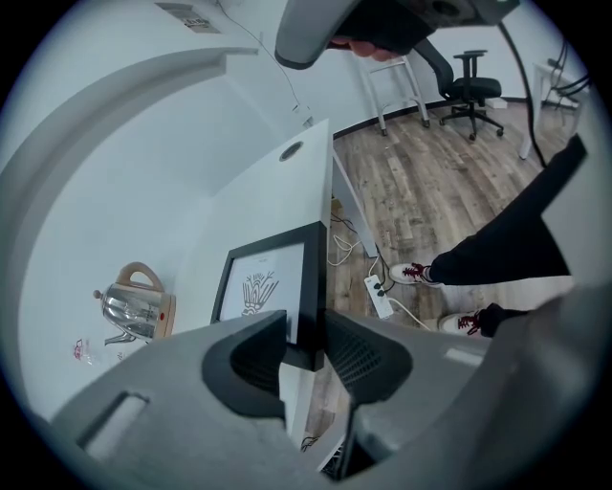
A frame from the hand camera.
power strip (x, y)	(380, 295)
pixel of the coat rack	not found
